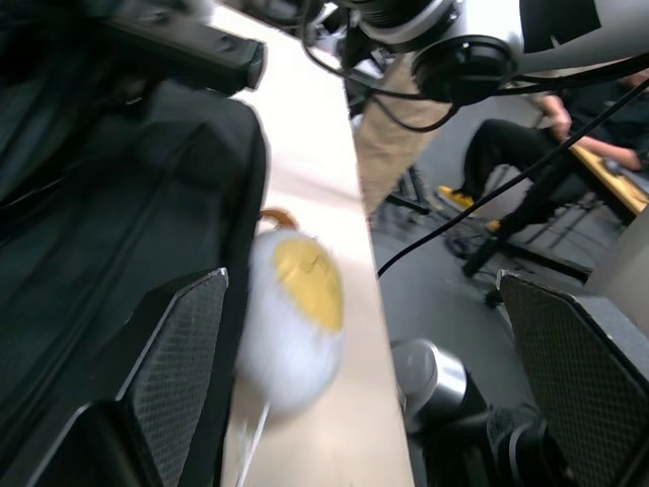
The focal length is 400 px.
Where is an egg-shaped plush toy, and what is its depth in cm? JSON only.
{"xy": [289, 357], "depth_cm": 16.4}
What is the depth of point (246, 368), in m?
0.16
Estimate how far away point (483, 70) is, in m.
0.23
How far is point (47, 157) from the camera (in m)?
0.12
